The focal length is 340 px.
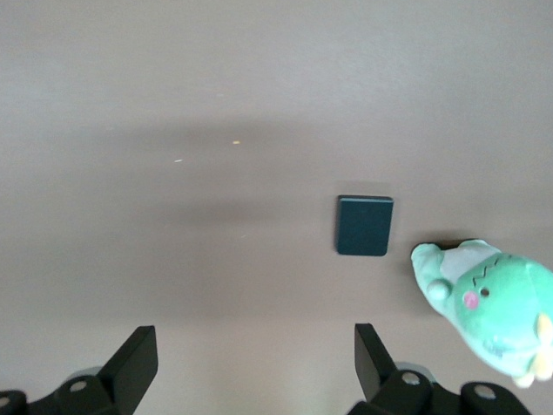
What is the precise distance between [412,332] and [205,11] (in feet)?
1.743

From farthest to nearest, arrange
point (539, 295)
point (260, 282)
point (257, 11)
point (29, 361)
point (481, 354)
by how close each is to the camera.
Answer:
point (29, 361)
point (260, 282)
point (257, 11)
point (481, 354)
point (539, 295)

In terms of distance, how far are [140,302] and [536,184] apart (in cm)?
58.9

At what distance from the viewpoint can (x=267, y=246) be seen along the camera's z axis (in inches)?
19.15

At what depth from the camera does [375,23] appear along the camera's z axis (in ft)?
1.282

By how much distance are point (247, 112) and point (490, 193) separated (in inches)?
13.33

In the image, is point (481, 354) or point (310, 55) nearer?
point (481, 354)

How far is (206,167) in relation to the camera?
0.456 m

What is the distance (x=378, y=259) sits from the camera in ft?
1.585

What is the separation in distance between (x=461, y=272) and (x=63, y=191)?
1.742ft

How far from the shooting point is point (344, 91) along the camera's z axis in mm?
417

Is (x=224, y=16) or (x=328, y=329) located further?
(x=328, y=329)

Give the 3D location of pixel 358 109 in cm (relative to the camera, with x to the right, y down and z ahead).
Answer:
(10.3, -12.3, 42.2)

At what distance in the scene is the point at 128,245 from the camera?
0.498 metres

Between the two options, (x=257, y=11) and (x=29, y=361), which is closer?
(x=257, y=11)

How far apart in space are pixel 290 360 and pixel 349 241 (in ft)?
0.752

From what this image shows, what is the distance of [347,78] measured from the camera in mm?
411

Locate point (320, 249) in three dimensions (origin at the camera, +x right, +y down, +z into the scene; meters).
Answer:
(0.062, 0.061, 0.484)

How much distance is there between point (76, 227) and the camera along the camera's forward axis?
1.621 ft

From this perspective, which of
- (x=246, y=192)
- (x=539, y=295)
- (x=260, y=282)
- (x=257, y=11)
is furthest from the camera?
(x=260, y=282)

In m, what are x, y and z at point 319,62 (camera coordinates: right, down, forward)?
(0.052, -0.176, 0.408)

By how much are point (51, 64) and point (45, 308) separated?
1.228ft

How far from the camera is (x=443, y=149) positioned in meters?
0.430
